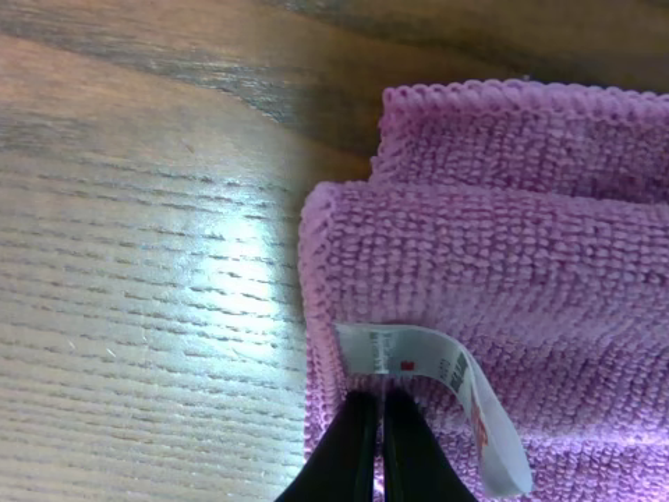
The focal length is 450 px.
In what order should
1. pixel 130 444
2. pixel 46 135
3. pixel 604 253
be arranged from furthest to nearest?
pixel 130 444
pixel 46 135
pixel 604 253

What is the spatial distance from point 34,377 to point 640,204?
0.124 metres

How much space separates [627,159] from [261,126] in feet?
0.194

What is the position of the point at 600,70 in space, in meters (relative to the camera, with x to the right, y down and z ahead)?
(0.041, -0.028, 0.066)

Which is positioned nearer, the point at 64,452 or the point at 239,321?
the point at 239,321

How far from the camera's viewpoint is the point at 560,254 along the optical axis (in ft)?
0.203

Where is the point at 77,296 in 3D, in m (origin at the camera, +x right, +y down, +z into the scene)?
(-0.051, 0.009, 0.095)

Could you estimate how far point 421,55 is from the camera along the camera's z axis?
0.227ft

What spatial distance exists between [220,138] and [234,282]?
0.027m

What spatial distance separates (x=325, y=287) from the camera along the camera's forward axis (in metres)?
0.070

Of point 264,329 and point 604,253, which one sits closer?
point 604,253

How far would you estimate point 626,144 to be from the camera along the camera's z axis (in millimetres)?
66

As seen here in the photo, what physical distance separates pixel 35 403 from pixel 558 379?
0.367ft

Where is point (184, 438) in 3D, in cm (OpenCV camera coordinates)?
(-3.4, 4.3, 10.7)

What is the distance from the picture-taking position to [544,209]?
6.4cm

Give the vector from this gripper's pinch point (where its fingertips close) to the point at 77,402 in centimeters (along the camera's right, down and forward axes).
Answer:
(-6.5, 0.0, 1.1)

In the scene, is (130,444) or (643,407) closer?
(643,407)

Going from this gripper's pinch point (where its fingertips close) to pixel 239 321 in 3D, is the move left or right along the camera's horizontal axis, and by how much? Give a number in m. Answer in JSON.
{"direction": "left", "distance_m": 0.027}

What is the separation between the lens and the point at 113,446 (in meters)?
0.110

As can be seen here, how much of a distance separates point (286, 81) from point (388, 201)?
0.026 metres

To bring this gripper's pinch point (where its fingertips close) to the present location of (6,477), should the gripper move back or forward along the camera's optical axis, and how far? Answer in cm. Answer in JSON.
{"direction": "forward", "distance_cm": 2.4}

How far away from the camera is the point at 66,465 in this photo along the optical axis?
0.115 metres

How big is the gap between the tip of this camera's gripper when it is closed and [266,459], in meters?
0.030

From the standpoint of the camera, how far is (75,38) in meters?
0.075

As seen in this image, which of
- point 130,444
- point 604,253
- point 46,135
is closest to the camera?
point 604,253

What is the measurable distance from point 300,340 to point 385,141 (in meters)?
0.044

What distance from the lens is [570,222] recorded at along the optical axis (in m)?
0.063
